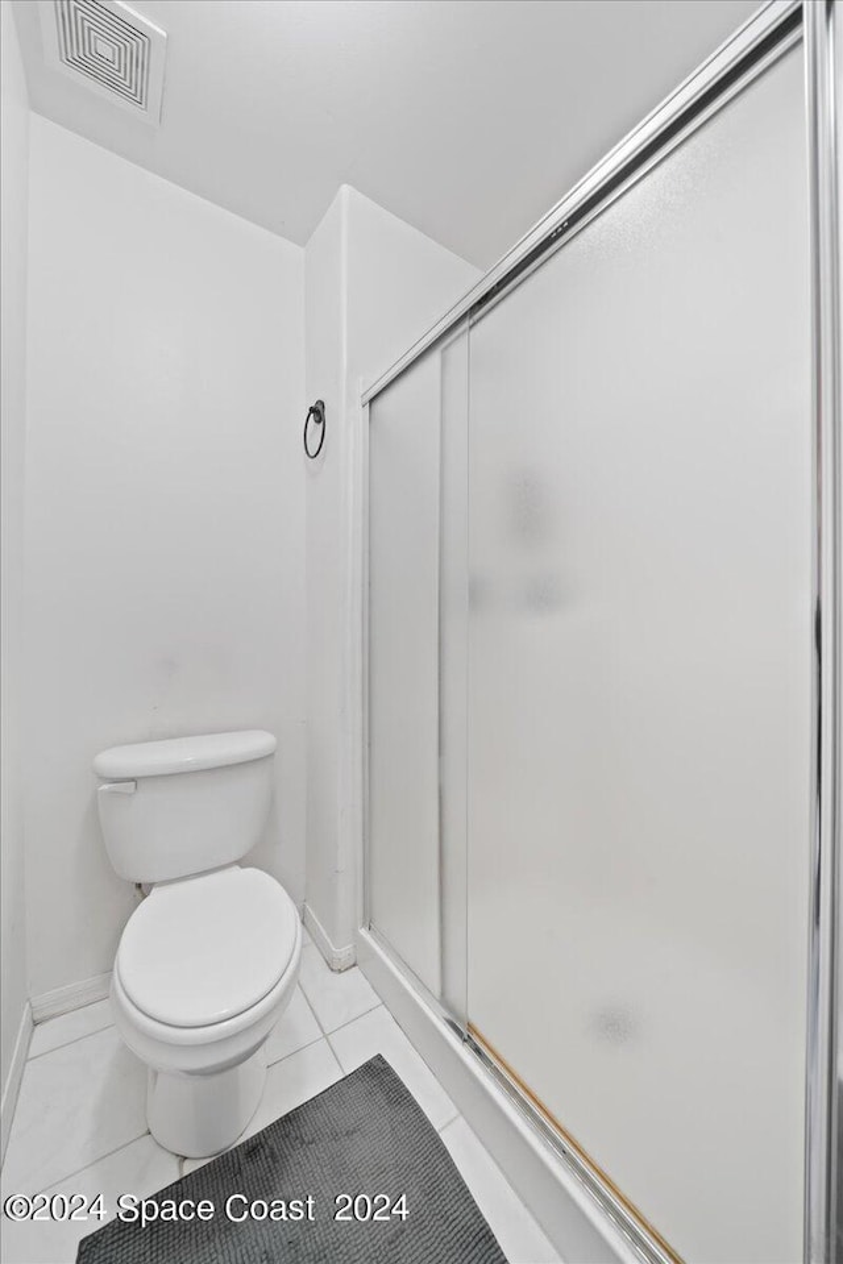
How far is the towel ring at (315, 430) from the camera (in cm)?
155.8
